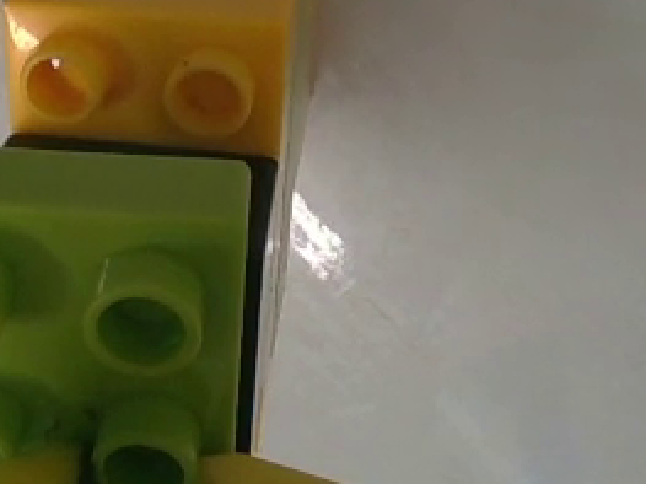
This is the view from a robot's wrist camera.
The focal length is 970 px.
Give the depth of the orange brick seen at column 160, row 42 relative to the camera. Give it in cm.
9.8
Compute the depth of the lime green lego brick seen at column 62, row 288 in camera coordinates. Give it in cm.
8.4
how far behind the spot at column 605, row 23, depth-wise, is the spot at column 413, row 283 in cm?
3.6
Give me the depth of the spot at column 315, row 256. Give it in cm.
21.0
